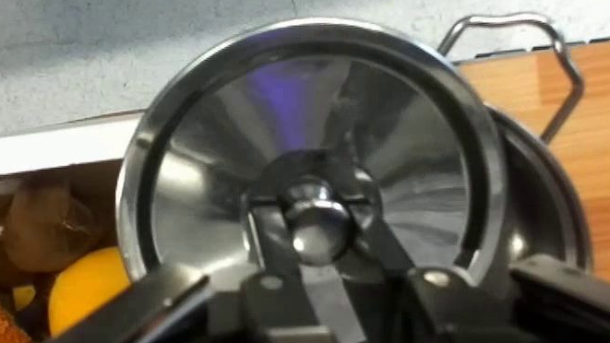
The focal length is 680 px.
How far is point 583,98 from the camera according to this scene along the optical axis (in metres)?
0.22

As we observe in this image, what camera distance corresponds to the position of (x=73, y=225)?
26.5 cm

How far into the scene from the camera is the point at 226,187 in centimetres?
17.2

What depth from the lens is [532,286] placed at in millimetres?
132

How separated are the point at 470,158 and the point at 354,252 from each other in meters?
0.04

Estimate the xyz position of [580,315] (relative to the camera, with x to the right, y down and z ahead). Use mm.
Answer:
(47, 25, 122)

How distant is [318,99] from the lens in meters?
0.17

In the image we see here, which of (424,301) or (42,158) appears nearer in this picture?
(424,301)

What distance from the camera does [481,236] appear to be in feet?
0.59

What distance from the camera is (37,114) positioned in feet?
2.72

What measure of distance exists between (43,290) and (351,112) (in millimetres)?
176

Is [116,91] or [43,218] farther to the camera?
[116,91]

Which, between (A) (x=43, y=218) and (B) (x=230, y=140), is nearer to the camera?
(B) (x=230, y=140)

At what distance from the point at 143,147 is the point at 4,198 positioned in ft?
0.41

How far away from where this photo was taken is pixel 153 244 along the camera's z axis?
0.17 meters

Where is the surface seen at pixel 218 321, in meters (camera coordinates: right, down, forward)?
(-0.015, 0.026, 0.117)

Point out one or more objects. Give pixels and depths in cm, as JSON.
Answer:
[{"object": "small silver pot", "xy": [555, 206], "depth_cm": 18.8}, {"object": "lid", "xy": [217, 176], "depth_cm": 17.2}]
